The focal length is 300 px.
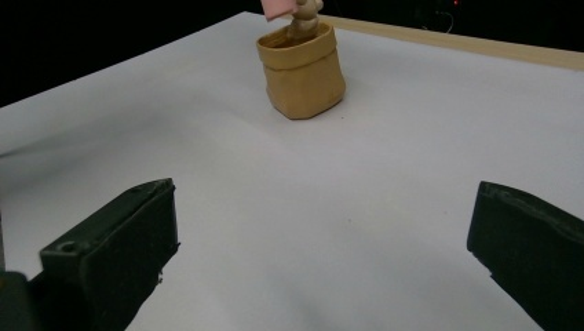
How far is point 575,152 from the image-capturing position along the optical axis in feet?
0.72

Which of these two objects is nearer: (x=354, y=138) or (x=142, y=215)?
(x=142, y=215)

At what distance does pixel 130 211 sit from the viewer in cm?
6.9

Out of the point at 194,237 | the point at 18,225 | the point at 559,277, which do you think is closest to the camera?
the point at 559,277

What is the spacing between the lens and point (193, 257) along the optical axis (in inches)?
8.38

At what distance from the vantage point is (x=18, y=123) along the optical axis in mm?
443

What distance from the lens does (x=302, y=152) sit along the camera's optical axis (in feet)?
0.91

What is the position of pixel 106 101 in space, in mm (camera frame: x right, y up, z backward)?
(-278, 96, -447)

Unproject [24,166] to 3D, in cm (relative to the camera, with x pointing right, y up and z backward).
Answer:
(-31.4, -0.1, -34.9)

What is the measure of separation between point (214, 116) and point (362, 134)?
0.18 m

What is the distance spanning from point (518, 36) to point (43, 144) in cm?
161.4

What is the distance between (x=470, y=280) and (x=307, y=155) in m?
0.15

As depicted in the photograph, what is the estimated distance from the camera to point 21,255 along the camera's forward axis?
0.24 m

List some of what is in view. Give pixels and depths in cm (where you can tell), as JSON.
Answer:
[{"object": "pouch", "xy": [303, 68], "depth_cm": 27.9}, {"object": "pink handle", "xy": [278, 7]}]

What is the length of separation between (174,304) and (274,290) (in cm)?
6.5

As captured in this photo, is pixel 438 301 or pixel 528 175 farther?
pixel 528 175

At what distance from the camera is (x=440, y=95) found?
304mm

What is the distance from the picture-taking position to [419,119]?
11.04 inches
